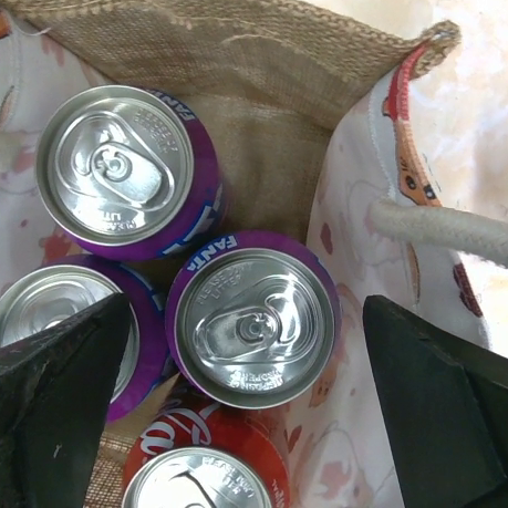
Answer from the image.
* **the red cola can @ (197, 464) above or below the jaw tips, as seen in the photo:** below
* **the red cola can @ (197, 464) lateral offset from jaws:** left by 1.7 centimeters
